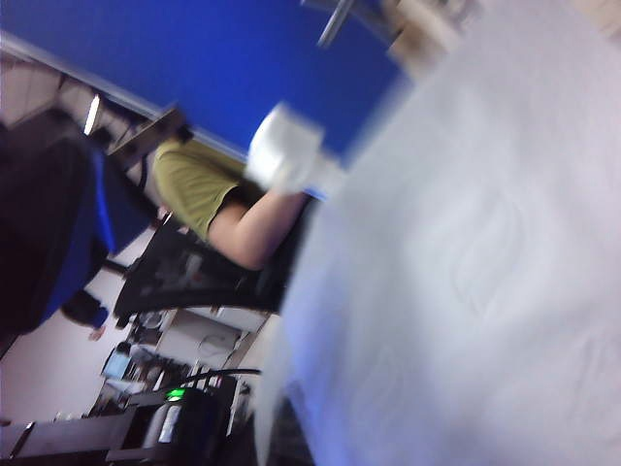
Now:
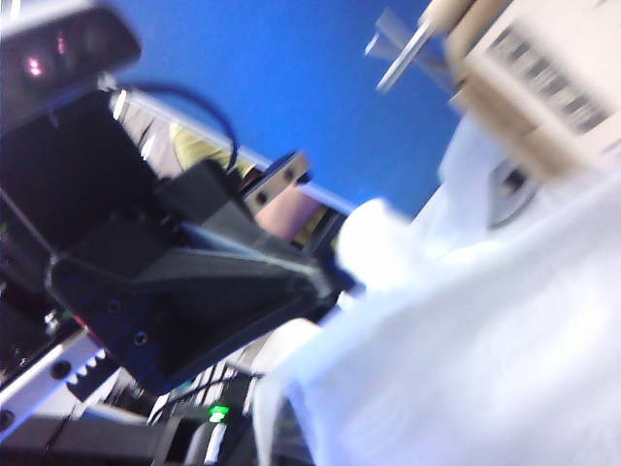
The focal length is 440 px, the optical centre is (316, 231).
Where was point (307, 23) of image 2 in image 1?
out of view
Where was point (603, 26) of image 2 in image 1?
out of view
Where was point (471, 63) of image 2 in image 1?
[404, 9]
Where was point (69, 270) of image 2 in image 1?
out of view
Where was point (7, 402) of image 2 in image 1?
out of view
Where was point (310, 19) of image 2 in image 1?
out of view
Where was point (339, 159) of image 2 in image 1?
hidden
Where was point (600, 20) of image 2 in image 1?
out of view
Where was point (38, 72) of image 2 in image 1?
out of view
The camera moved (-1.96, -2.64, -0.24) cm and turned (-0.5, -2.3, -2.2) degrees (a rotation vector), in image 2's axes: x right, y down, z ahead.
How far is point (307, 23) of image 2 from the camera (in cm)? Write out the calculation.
In image 1: out of view, so can't triangulate
Estimated depth ~ 39.0 cm
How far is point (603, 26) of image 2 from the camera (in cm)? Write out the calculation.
In image 1: out of view, so can't triangulate
Estimated depth ~ 17.7 cm
